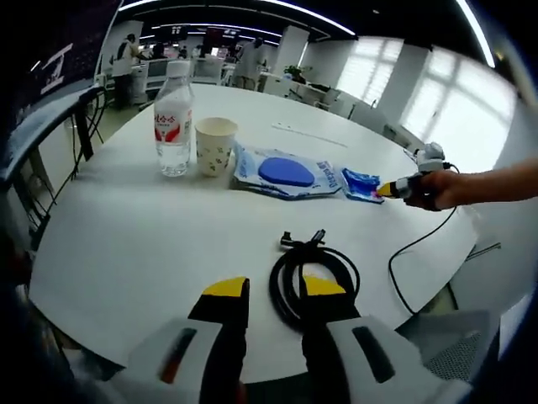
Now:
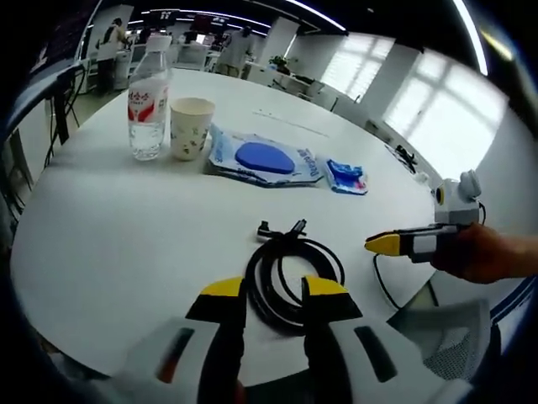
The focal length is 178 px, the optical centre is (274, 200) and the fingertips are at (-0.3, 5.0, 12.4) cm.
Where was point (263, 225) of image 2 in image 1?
[285, 235]
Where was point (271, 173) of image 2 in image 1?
[293, 186]
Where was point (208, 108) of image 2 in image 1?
[231, 129]
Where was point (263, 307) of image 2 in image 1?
[287, 312]
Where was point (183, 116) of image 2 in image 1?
[208, 137]
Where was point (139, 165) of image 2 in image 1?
[167, 181]
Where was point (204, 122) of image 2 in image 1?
[228, 142]
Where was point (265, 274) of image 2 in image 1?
[287, 281]
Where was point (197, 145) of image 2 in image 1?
[223, 162]
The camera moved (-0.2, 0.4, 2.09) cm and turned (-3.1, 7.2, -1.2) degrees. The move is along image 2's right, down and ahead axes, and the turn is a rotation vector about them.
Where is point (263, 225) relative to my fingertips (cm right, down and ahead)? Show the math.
In image 1: (285, 235)
Lens distortion: small
Without the rotation = (285, 235) rotated by (3.1, -7.2, 1.2) degrees = (262, 225)
Parallax in x = 262 − 263 = -1 px, too small to triangulate
Depth by eye ≈ 20.3 cm
Right of the camera = (x − centre x) × depth ÷ focal length = (263 − 274) × 20.3 ÷ 178 = -1.3 cm
Down from the camera = (y − centre y) × depth ÷ focal length = (225 − 200) × 20.3 ÷ 178 = 2.9 cm
Offset = (right, down, depth) − fingertips = (-1.3, 2.9, 20.3) − (-0.3, 5.0, 12.4) = (-1.0, -2.1, 7.9) cm
Is that point where the fingertips would close? no
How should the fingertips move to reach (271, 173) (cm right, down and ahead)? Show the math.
In image 1: (293, 186)
Lens distortion: small
Without the rotation = (293, 186) rotated by (3.1, -7.2, 1.2) degrees = (271, 177)
Parallax in y = 177 − 173 = 4 px, too small to triangulate
Depth by eye ≈ 28.8 cm
Right of the camera = (x − centre x) × depth ÷ focal length = (271 − 274) × 28.8 ÷ 178 = -0.5 cm
Down from the camera = (y − centre y) × depth ÷ focal length = (173 − 200) × 28.8 ÷ 178 = -4.4 cm
Offset = (right, down, depth) − fingertips = (-0.5, -4.4, 28.8) − (-0.3, 5.0, 12.4) = (-0.2, -9.4, 16.4) cm
Is that point where the fingertips would close? no
